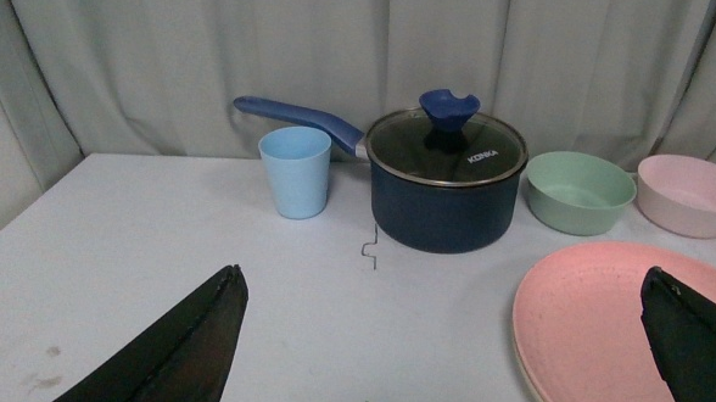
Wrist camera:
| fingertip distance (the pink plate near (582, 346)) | 0.347 m |
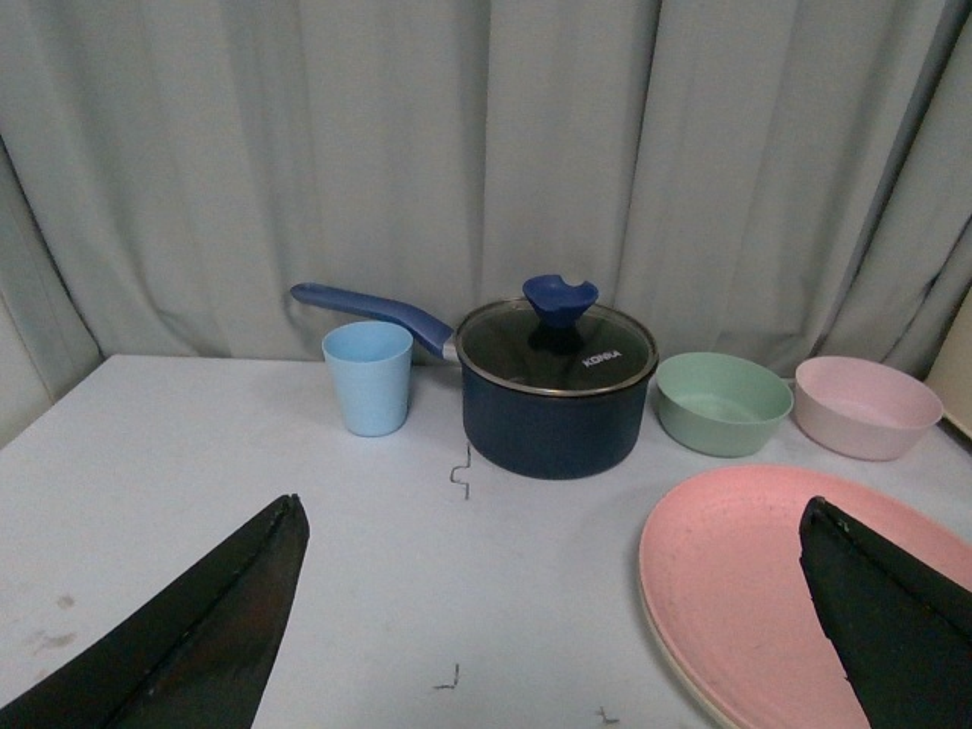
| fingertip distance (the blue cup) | 0.422 m |
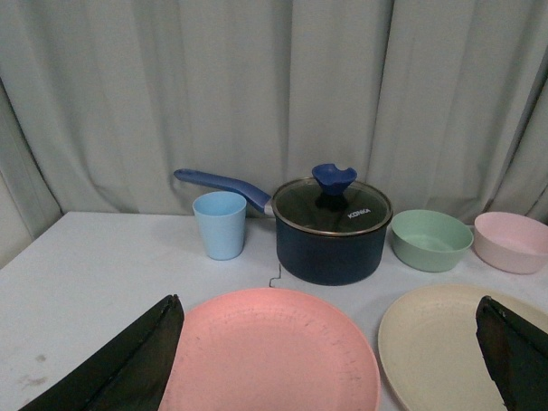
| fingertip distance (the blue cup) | 0.403 m |
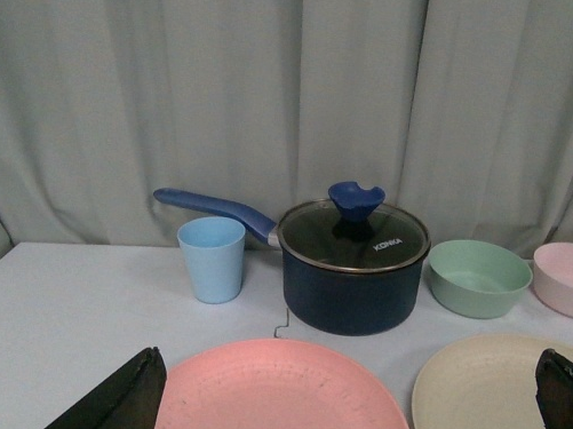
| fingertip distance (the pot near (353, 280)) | 0.356 m |
